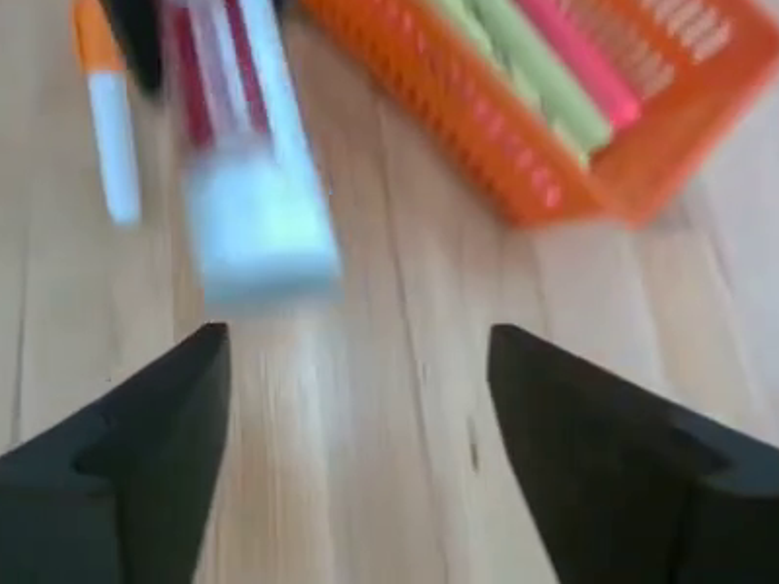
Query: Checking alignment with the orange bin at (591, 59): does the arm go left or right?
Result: right
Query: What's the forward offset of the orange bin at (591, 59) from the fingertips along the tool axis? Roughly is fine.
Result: about 6 inches
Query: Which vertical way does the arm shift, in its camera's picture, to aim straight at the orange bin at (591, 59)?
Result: up
